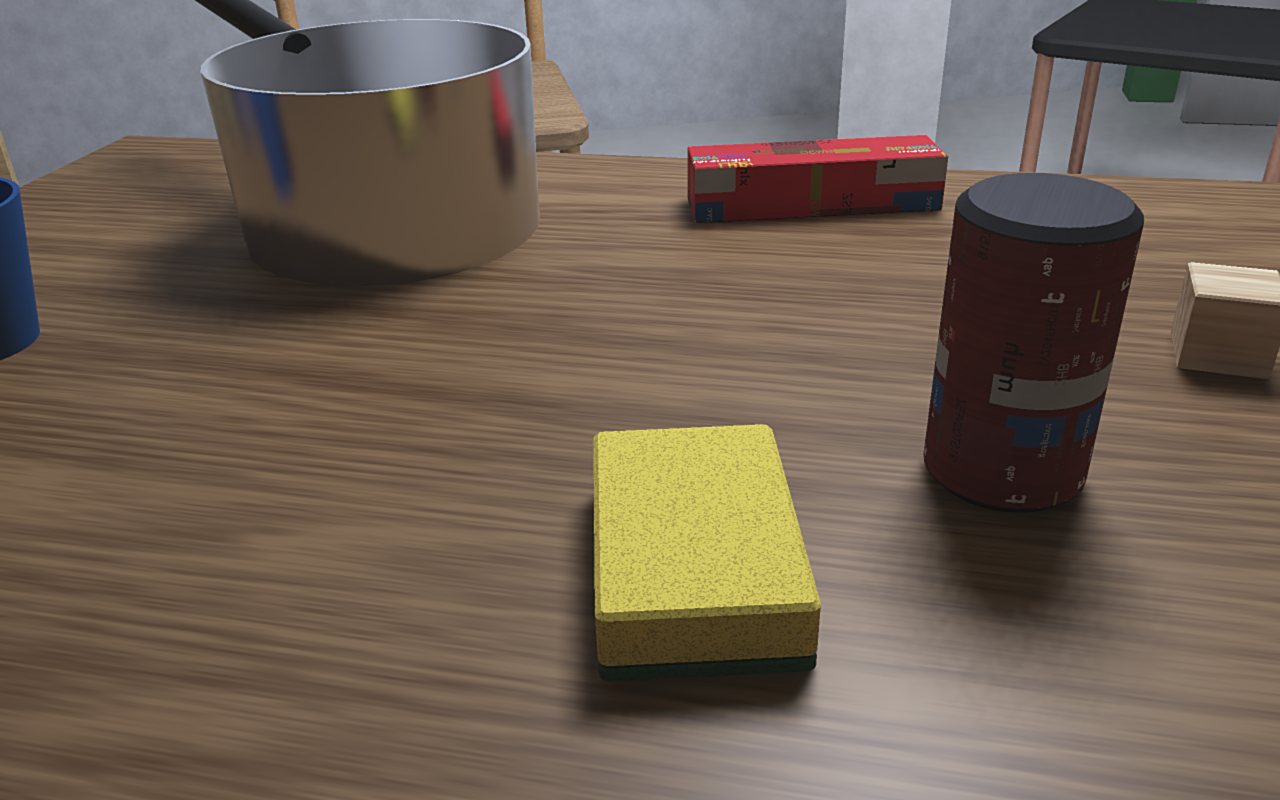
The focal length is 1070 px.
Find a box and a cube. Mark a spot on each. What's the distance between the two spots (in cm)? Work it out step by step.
Box: at (815, 178), depth ≈ 70.4 cm
Cube: at (1228, 321), depth ≈ 50.8 cm
Offset in the image plane ≈ 19.6 cm
Depth offset = 70.4 − 50.8 = 19.6 cm
Distance = √(offset in the image plane² + depth offset²) = √(19.6² + 19.6²) = 27.7 cm
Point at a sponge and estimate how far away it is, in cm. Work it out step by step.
Position in the image: (698, 556)
Opposite edges: (594, 557), (804, 547)
Span in pixels = √((804 − 594)² + (557 − 547)²) = 210 px
Actual span ≈ 7.2 cm
Distance from the camera = focal length × actual span / span in pixels = 1070 × 7.2 / 210 = 36.7 cm
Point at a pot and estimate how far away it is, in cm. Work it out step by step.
Position in the image: (375, 149)
Opposite edges: (220, 146), (534, 130)
Span in pixels = √((534 − 220)² + (146 − 130)²) = 314 px
Actual span ≈ 18.7 cm
Distance from the camera = focal length × actual span / span in pixels = 1070 × 18.7 / 314 = 63.7 cm
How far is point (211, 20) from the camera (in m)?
2.66
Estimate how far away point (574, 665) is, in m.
0.37
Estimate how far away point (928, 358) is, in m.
0.55
